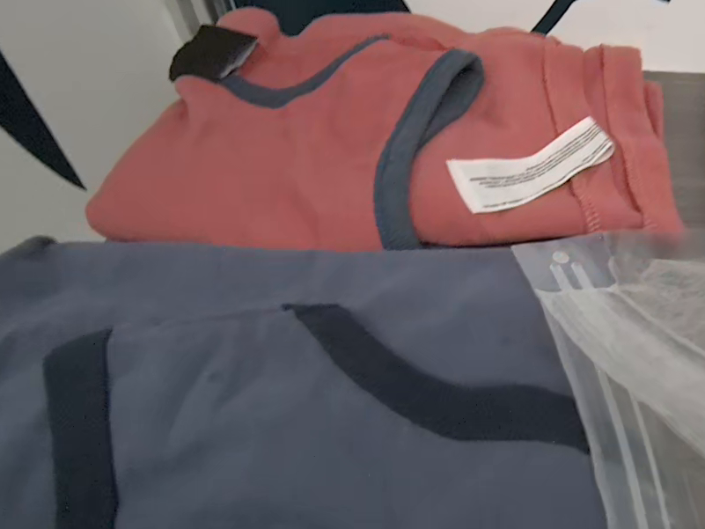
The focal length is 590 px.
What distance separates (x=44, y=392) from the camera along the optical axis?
19.6cm

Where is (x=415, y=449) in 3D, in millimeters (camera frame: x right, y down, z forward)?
(19, 52, 172)

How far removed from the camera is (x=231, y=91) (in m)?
0.357

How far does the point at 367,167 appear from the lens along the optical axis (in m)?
0.279

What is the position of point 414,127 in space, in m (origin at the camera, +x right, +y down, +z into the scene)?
(0.032, -0.059, 0.289)

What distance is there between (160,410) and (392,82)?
0.204m

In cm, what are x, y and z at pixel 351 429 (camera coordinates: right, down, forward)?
(0.1, 4.6, 17.8)

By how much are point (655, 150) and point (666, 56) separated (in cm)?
13.7

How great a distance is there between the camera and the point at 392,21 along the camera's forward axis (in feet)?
1.232

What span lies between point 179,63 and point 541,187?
221 millimetres

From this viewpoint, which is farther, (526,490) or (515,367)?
(515,367)

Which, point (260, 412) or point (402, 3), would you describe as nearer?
point (260, 412)

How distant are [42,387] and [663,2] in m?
0.370

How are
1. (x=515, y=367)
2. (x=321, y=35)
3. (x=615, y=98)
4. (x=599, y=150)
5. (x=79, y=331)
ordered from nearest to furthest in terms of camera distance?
(x=515, y=367) < (x=79, y=331) < (x=599, y=150) < (x=615, y=98) < (x=321, y=35)

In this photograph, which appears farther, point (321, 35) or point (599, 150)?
point (321, 35)

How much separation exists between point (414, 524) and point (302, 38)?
30.4 centimetres

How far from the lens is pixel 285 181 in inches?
11.33

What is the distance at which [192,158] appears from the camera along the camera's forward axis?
311 mm

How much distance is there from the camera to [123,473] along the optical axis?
175 millimetres

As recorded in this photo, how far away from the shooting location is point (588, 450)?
0.168 meters

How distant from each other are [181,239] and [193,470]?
0.129 meters

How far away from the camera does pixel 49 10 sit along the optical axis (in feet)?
1.283

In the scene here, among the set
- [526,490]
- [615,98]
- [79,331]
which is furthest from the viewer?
[615,98]
